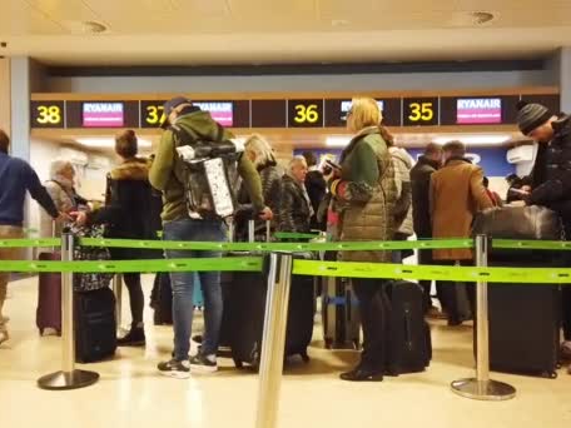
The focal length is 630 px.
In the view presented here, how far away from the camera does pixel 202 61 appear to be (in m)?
8.59

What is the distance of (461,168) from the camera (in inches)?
188

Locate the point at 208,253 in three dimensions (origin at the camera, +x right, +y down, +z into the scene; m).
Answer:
(-0.52, 0.27, 4.28)

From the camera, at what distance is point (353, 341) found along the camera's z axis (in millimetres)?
4230

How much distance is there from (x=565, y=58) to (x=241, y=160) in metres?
5.77

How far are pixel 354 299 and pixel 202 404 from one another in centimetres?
152

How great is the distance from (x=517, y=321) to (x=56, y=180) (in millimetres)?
3780

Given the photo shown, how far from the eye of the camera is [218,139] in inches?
138

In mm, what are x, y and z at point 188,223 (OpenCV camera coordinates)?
(-532, 51, 3447)

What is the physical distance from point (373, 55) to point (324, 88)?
81 centimetres

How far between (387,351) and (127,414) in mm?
1457

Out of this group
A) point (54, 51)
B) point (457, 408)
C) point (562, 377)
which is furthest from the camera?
point (54, 51)

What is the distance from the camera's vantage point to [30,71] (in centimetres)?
840

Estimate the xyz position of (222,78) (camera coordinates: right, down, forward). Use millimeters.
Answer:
(-882, -1896, 8767)

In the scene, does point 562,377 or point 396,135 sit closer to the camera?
point 562,377

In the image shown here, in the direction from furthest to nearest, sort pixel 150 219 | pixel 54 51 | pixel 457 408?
pixel 54 51
pixel 150 219
pixel 457 408

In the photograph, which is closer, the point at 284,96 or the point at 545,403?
the point at 545,403

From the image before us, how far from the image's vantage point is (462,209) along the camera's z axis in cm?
477

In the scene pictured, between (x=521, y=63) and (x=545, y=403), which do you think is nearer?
(x=545, y=403)

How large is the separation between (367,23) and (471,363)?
13.7 feet

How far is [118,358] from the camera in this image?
12.7 ft

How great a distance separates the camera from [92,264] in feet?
9.92

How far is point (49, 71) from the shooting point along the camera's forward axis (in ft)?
29.2
